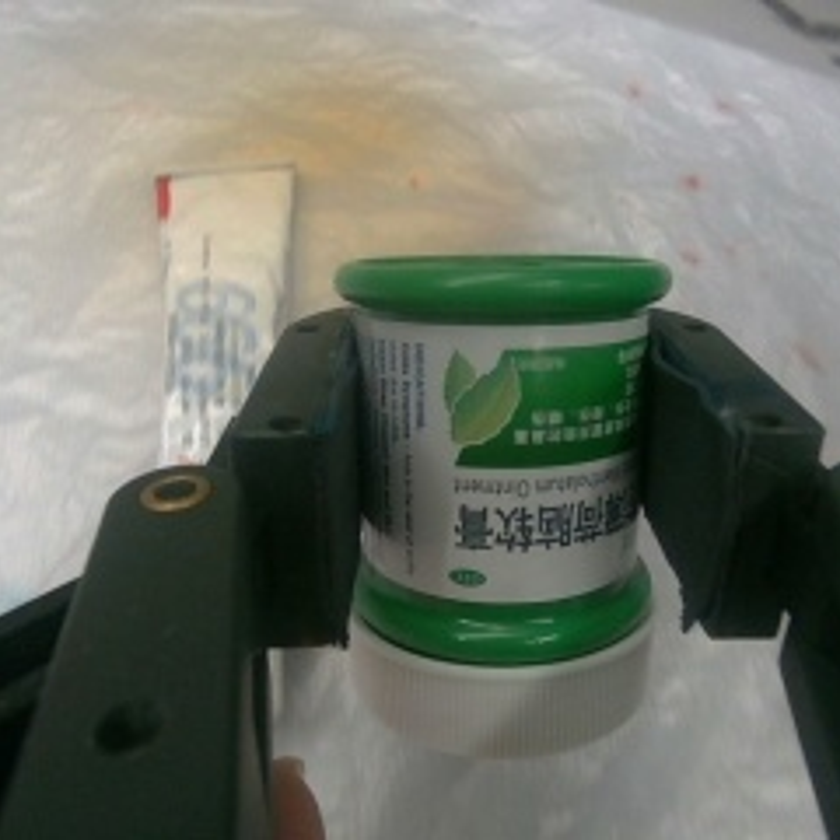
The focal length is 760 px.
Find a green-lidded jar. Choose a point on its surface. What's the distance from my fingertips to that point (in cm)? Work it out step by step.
Where the fingertips would meet: at (489, 387), depth ≈ 10.8 cm
Green-lidded jar: at (498, 488), depth ≈ 7.5 cm
Ahead = object depth - fingertip depth = 7.5 - 10.8 = -3.3 cm
Right of the fingertips ≈ 0.0 cm
Down from the fingertips ≈ 1.1 cm
Straight-line distance = √(ahead² + right² + down²) = √((-3.3)² + 0.0² + 1.1²) = 3.5 cm
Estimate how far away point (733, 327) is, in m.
0.175
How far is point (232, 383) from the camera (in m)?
0.141
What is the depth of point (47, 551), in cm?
13.5
